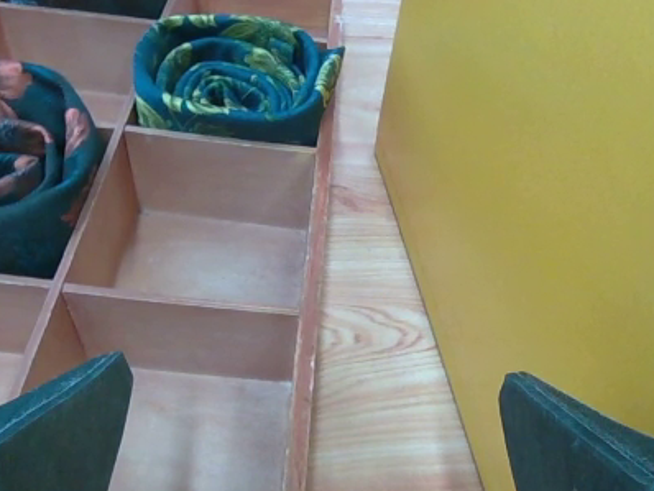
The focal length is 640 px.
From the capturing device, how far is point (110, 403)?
5.31 inches

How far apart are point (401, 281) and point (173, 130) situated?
119 mm

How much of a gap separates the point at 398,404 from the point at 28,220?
0.492 feet

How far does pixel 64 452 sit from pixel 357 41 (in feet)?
1.172

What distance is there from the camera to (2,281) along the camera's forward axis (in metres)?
0.211

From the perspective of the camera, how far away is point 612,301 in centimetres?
15.0

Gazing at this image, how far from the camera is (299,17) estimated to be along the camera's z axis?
1.309 feet

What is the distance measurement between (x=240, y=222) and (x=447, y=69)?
0.118 meters

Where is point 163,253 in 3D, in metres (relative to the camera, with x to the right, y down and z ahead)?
(-0.073, 0.004, 0.285)

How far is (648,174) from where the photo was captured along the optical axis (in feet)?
0.448

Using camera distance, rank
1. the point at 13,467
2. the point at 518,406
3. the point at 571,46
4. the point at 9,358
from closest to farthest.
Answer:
1. the point at 13,467
2. the point at 518,406
3. the point at 571,46
4. the point at 9,358

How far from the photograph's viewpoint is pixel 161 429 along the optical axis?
229mm

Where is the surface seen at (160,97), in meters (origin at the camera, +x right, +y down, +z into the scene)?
(-0.069, -0.061, 0.269)

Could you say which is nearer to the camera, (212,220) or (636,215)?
(636,215)

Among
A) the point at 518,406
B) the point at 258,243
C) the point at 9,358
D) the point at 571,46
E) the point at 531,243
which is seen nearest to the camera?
the point at 518,406

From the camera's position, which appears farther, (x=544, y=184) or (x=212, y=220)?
(x=212, y=220)

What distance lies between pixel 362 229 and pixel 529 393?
0.611 feet

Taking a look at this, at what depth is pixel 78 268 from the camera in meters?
0.227

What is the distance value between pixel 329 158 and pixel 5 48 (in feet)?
0.615

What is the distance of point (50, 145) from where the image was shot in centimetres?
24.5

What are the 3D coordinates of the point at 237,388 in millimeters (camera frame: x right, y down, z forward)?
(-35, 55, 244)

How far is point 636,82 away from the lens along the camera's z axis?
13.9 centimetres
